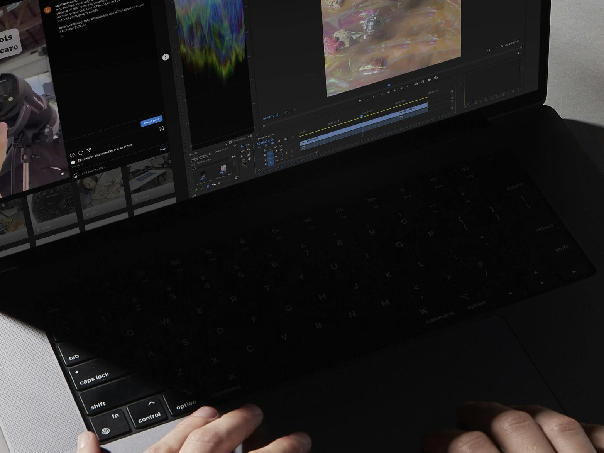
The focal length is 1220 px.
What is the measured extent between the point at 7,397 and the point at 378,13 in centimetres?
37

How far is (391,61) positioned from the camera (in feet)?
2.99

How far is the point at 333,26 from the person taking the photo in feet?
2.87

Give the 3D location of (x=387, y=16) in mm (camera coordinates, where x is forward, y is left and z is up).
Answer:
(886, -62, 153)

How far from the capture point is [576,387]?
0.83 meters

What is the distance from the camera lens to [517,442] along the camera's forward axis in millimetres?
766

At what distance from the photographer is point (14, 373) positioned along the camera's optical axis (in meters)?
0.87

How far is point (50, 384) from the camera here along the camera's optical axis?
86 cm

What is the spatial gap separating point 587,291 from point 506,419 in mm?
149

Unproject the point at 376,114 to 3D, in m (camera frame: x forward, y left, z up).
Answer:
(0.94, -0.06, 0.09)

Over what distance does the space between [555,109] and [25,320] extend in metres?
0.49

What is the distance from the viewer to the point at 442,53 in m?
0.93

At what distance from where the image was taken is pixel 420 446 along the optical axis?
0.80 meters

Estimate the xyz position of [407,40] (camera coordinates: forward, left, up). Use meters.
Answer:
(0.90, -0.08, 0.14)

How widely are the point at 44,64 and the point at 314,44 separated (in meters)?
0.19

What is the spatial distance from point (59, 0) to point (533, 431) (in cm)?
41

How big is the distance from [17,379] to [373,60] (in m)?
0.34

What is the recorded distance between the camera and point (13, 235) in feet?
2.95
